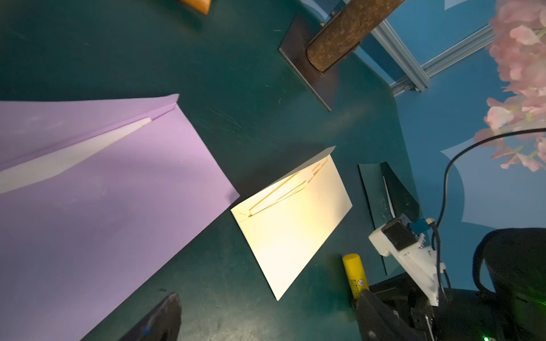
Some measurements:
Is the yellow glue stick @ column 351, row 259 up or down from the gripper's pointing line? down
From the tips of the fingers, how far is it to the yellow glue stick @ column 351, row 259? 231 mm
